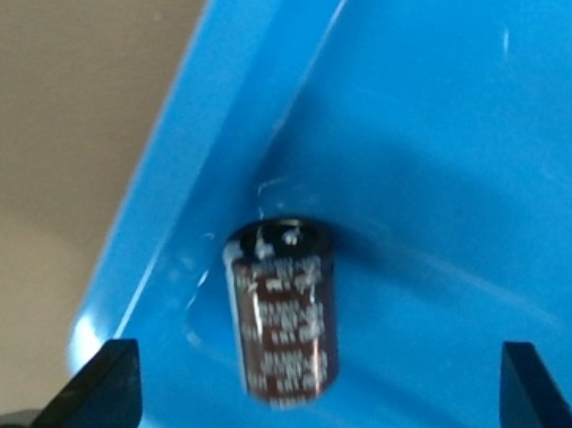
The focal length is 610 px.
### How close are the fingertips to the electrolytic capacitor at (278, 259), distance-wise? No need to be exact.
Approximately 3 cm

